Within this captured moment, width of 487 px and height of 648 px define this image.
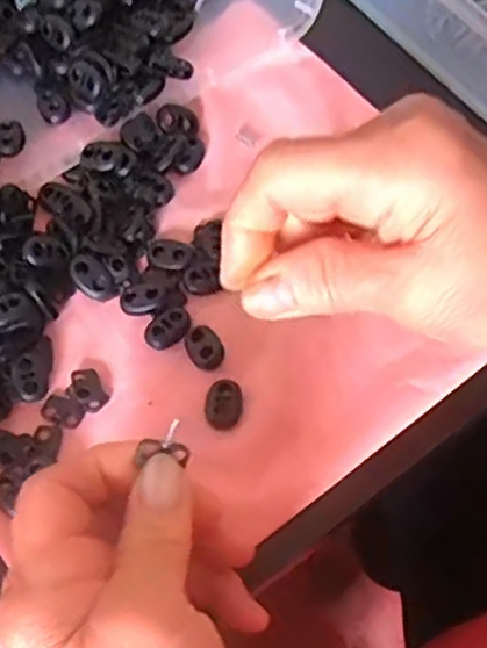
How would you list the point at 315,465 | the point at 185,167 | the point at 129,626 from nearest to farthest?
the point at 129,626, the point at 315,465, the point at 185,167

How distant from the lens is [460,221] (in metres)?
0.223

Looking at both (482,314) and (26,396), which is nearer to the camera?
(482,314)

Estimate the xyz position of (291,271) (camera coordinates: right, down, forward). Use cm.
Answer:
(1.6, -1.7, 26.1)

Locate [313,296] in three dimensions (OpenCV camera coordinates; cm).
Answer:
(2.3, -0.8, 25.9)

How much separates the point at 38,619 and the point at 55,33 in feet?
0.979

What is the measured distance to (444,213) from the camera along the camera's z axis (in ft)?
0.733

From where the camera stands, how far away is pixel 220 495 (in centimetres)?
30.0

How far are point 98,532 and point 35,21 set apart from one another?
27.4 centimetres

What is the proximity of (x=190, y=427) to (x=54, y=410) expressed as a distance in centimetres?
5.9

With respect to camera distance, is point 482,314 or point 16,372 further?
point 16,372

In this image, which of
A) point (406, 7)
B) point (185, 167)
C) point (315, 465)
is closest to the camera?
point (315, 465)

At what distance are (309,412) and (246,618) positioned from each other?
0.091 meters

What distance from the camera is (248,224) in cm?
25.9

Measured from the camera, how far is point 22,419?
12.57 inches

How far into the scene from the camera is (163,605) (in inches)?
8.41

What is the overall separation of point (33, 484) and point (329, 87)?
260 mm

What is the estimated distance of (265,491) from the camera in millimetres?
301

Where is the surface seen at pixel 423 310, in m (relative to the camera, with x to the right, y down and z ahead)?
(0.053, -0.003, 0.235)

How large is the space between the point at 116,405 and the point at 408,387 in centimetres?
12.3

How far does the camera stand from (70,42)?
39.7cm

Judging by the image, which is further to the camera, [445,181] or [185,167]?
[185,167]

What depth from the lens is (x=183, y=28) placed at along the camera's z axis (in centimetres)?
41.8
